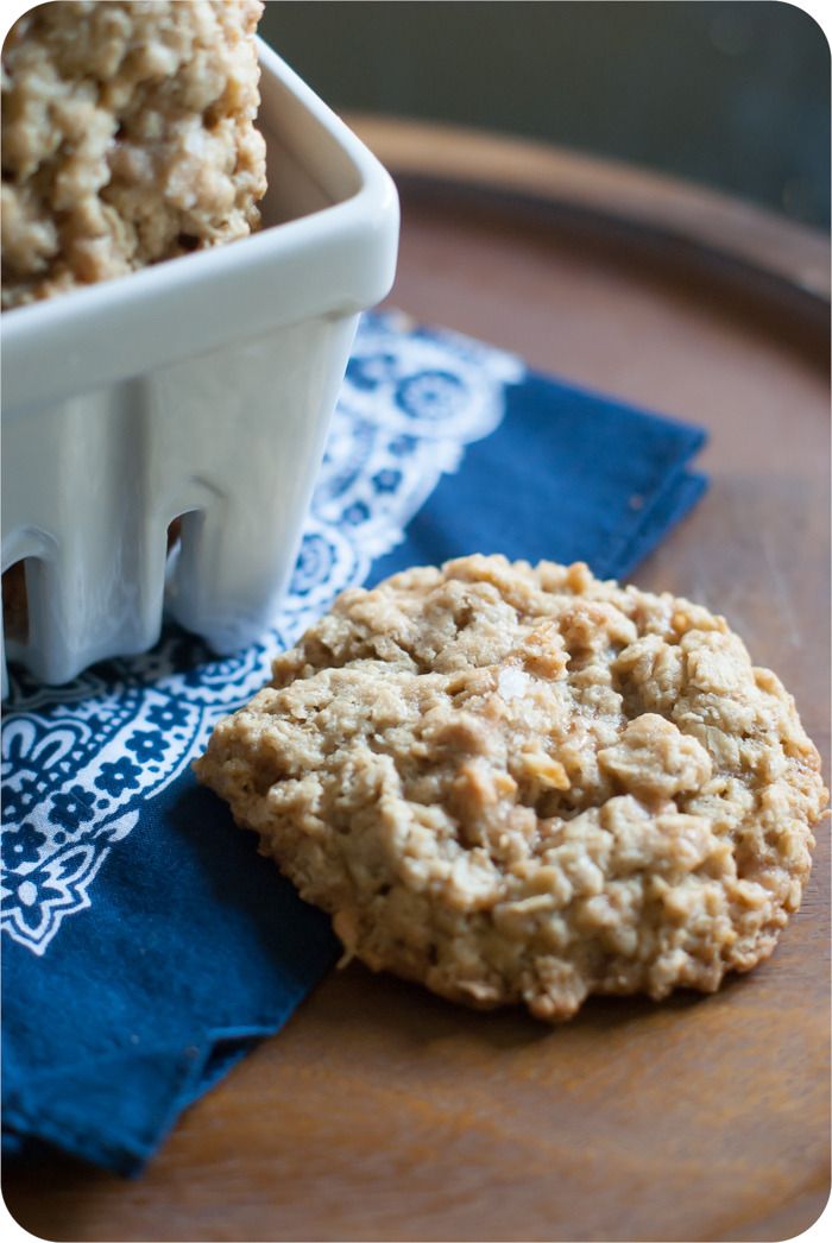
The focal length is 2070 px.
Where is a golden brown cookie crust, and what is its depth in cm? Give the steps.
Location: (530, 784)
Opposite edges: (216, 730), (813, 839)
Size in the image = sqrt((813 - 216)**2 + (839 - 730)**2) = 607 px
Real size ~ 8.3 cm
Depth = focal length * real size / size in the image = 2070 * 8.3 / 607 = 28.3 cm
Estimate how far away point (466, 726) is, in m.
0.281
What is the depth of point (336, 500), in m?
0.353
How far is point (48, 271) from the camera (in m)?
0.268
